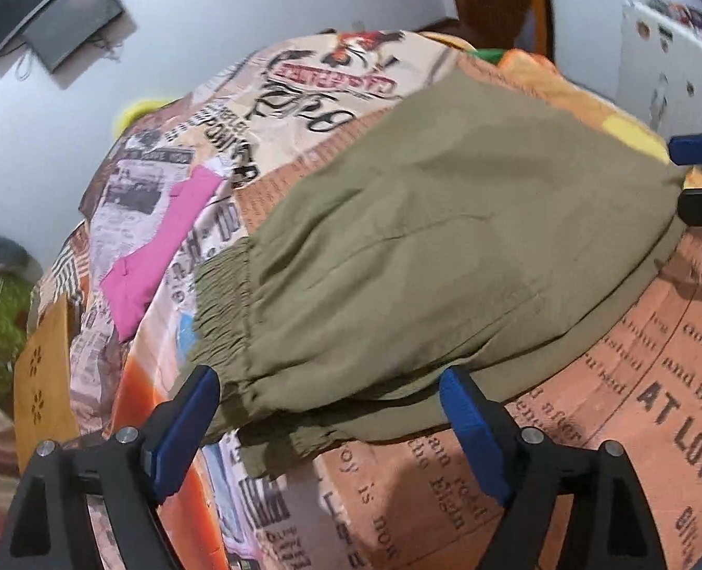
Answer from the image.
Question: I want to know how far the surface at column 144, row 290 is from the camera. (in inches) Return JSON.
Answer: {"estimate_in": 13.3}

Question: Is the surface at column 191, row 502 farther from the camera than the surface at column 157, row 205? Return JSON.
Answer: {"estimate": false}

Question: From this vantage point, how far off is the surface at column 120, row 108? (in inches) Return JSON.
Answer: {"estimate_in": 37.8}

